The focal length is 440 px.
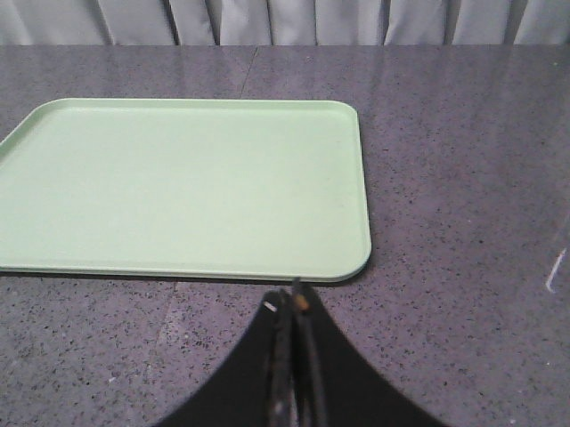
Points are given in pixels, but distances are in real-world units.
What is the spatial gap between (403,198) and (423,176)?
0.04 m

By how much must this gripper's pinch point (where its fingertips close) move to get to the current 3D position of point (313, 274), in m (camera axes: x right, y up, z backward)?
(0.020, -0.020, -0.200)

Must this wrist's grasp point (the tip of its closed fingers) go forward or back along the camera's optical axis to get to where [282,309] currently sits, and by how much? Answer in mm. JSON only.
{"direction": "back", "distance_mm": 17}

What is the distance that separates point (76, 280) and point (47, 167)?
0.16 metres

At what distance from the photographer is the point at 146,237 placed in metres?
0.36

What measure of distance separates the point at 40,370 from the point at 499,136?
18.09 inches

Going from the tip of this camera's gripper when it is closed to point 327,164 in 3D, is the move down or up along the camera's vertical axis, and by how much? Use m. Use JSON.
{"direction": "up", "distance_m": 0.071}

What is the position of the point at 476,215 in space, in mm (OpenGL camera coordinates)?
(165, -11, -375)

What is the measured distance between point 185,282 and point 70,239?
111mm

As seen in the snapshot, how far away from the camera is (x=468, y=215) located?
14.77 inches

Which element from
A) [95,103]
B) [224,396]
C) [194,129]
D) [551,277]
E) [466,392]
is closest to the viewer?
[224,396]

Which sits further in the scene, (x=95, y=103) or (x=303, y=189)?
(x=95, y=103)

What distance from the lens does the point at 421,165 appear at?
1.414ft

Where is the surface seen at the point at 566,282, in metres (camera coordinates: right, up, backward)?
(0.205, -0.057, -0.319)

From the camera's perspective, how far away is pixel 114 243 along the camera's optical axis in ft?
1.18

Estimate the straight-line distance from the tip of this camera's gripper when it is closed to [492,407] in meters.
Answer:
0.20

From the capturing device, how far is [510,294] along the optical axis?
0.31m

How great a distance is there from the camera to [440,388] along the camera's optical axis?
0.866 ft

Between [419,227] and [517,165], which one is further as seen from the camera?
[517,165]

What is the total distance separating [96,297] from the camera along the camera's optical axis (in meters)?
0.32

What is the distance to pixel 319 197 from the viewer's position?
0.40m

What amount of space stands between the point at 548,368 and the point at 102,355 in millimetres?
280

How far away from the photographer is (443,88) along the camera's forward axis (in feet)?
1.81

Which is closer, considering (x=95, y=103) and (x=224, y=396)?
(x=224, y=396)

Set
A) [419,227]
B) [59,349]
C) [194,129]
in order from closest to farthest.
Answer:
[59,349] < [419,227] < [194,129]

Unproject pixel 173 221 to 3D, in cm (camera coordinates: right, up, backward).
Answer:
(-9.4, -1.6, -37.7)

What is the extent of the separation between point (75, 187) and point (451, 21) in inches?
21.81
